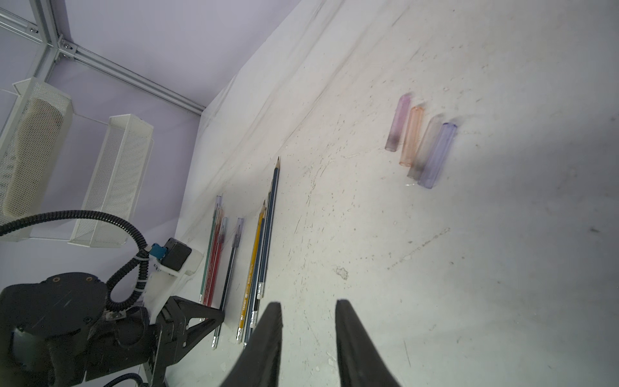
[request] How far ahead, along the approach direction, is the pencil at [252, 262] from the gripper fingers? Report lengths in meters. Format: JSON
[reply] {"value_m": 0.176}
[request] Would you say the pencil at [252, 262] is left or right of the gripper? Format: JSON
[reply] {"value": "left"}
